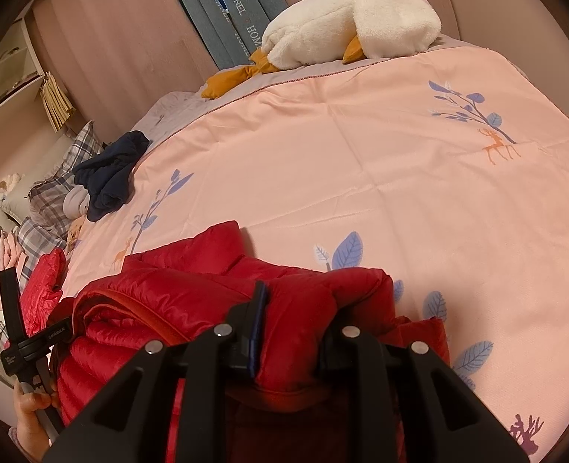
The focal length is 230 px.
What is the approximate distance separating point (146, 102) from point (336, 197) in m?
1.374

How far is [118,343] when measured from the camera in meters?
0.128

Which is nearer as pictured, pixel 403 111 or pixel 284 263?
pixel 284 263

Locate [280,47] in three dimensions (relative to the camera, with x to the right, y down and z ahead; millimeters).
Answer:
(-11, -447, 424)

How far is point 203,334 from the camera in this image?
0.074 m

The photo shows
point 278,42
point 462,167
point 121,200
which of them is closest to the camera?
point 462,167

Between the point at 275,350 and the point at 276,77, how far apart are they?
1.747 ft

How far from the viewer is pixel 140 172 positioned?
0.521 m

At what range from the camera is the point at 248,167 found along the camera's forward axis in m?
0.336

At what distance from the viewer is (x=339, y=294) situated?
0.096 m

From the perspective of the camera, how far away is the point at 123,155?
494mm

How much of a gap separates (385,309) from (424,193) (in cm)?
13.0

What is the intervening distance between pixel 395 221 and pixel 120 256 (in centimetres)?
43.8

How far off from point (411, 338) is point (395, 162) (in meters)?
0.186

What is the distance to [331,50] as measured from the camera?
414 millimetres

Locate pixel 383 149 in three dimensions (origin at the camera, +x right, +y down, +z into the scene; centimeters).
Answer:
(11.6, -9.5, 23.7)

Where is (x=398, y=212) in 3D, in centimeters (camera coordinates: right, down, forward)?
(9.9, -1.7, 18.1)

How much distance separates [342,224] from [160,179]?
48.1cm

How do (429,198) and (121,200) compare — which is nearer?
(429,198)

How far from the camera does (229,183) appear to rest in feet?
1.080

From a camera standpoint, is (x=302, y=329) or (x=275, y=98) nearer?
(x=302, y=329)

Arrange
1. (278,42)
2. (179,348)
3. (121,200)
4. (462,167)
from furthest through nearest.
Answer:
(121,200)
(278,42)
(462,167)
(179,348)

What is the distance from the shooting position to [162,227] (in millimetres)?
336
